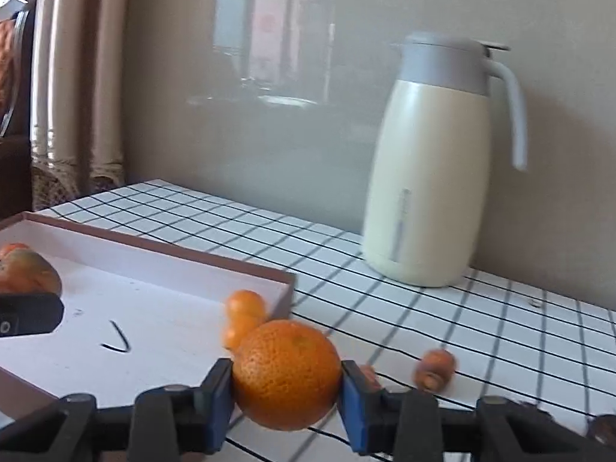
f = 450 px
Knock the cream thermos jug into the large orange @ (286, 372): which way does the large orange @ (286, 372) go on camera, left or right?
left
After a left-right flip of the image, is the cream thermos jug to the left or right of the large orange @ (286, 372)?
left
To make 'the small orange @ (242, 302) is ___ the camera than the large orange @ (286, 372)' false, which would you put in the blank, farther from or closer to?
closer to
